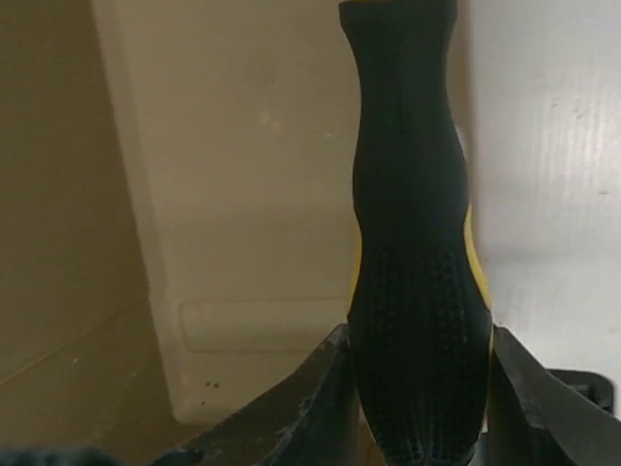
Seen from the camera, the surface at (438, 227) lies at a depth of 112 mm.
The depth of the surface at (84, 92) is 380 mm.
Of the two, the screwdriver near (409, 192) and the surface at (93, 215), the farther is the surface at (93, 215).
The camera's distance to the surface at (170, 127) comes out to 403 mm.
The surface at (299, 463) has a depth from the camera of 81 mm.
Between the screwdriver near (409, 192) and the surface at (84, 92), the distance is 311 mm.
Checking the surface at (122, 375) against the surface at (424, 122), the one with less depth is the surface at (424, 122).
